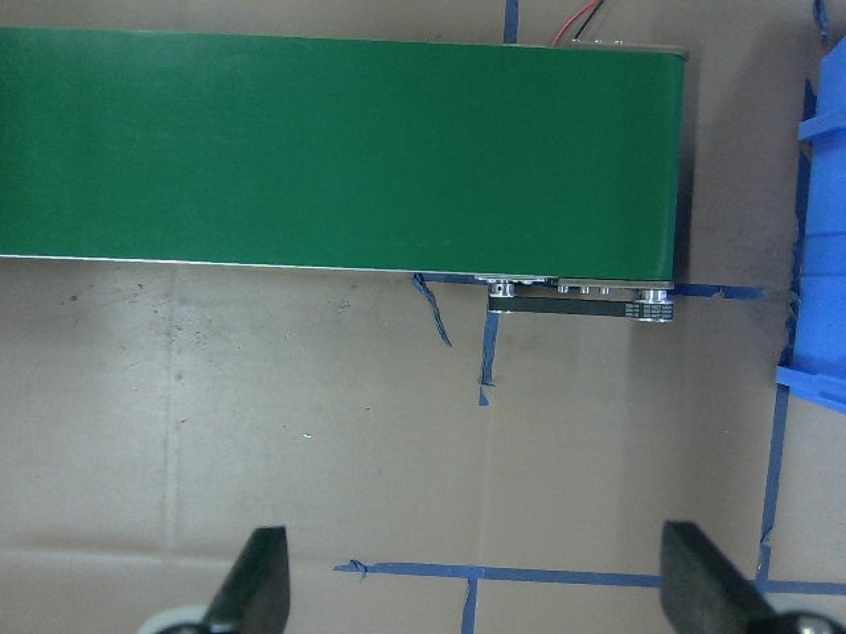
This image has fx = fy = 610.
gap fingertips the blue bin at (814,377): 38.9 centimetres
